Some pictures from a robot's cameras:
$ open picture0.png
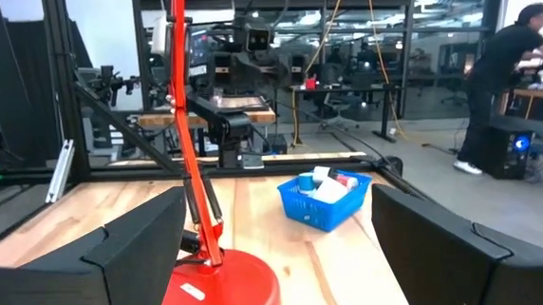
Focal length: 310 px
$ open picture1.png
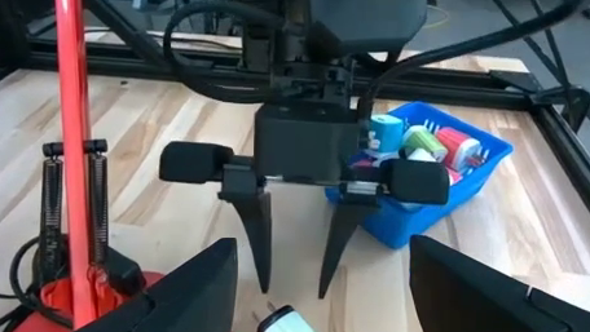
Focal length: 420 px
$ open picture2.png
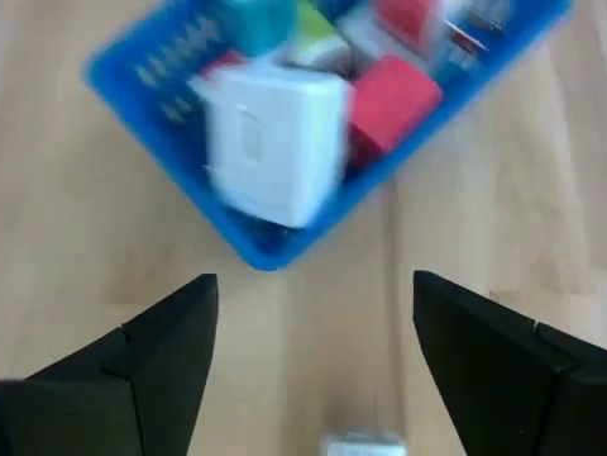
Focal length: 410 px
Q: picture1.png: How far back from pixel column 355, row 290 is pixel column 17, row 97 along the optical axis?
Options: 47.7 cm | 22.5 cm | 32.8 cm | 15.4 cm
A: 22.5 cm
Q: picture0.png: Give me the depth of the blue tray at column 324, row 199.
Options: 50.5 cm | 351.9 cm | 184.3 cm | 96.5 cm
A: 50.5 cm
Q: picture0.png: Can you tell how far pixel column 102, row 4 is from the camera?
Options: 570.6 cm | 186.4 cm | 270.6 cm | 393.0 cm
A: 270.6 cm
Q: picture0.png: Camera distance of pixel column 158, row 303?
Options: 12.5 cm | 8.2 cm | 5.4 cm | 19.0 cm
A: 8.2 cm
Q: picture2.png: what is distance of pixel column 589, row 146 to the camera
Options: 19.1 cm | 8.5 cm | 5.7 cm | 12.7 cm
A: 19.1 cm
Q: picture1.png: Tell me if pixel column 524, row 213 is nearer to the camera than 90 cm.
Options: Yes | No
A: Yes
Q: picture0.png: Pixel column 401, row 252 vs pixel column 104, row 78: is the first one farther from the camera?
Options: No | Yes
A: No
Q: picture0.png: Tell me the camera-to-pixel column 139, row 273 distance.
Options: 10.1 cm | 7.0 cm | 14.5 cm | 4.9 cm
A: 7.0 cm
